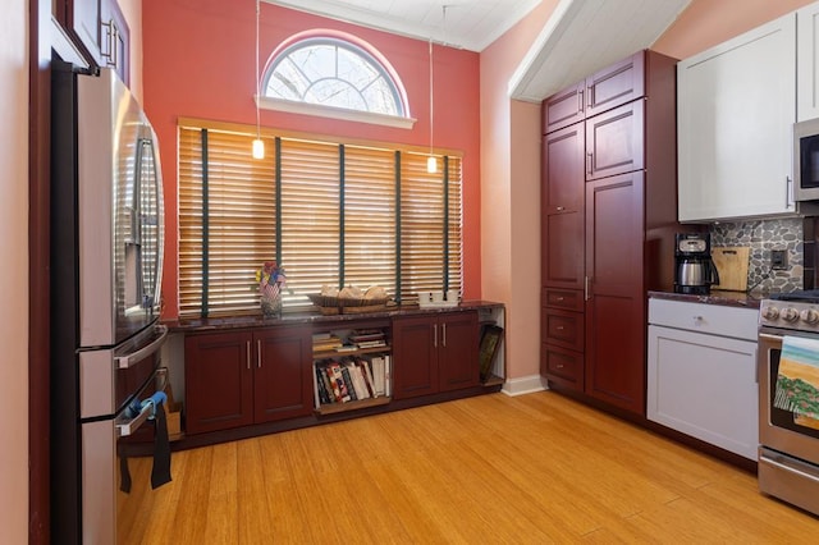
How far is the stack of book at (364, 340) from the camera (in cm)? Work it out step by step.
Opposite edges: (347, 340), (386, 337)
Physical span ~ 32.2 cm
Span in the image = sqrt((386 - 347)**2 + (340 - 337)**2) = 39 px
Focal length ~ 400 px
Depth = focal length * physical span / span in the image = 400 * 32.2 / 39 = 330.3 cm
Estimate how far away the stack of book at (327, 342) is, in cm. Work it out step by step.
Opposite edges: (312, 343), (342, 341)
Physical span ~ 23.9 cm
Span in the image = sqrt((342 - 312)**2 + (343 - 341)**2) = 30 px
Depth = focal length * physical span / span in the image = 400 * 23.9 / 30 = 318.7 cm
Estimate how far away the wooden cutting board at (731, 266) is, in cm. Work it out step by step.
Opposite edges: (731, 246), (731, 291)
Physical span ~ 31.7 cm
Span in the image = 291 - 246 = 45 px
Depth = focal length * physical span / span in the image = 400 * 31.7 / 45 = 281.8 cm
